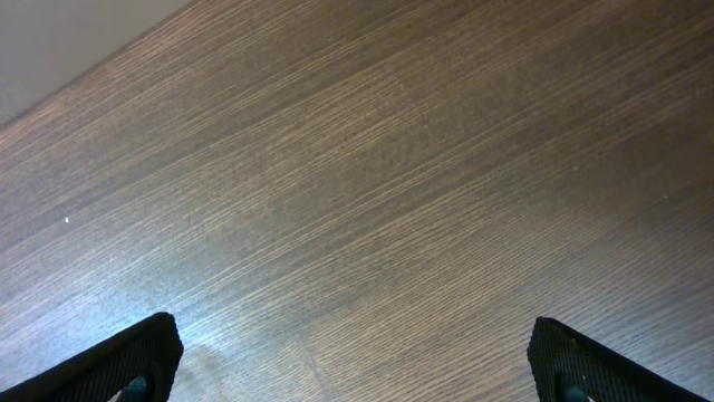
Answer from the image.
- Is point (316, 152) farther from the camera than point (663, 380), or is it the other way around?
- point (316, 152)
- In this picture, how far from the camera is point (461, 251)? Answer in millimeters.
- 274 mm
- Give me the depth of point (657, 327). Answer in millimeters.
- 256 mm
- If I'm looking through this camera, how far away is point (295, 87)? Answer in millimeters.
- 299 mm
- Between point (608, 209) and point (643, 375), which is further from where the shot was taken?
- point (608, 209)
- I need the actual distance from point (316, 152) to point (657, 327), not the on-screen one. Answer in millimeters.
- 282 mm
